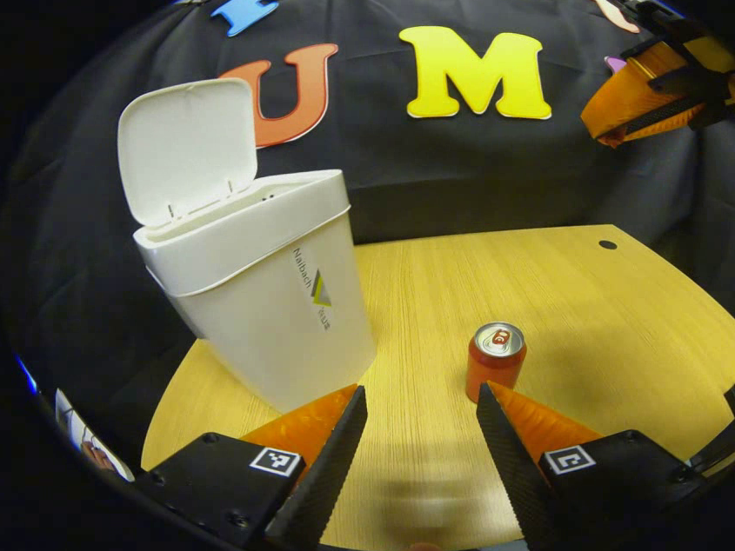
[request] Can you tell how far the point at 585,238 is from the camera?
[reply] 53.8cm
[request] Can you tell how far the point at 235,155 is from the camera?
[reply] 30.9cm
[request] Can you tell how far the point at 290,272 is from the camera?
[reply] 22.6cm
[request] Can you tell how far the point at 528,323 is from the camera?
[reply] 36.6cm
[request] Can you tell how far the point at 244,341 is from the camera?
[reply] 20.5cm
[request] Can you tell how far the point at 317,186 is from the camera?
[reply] 22.3cm
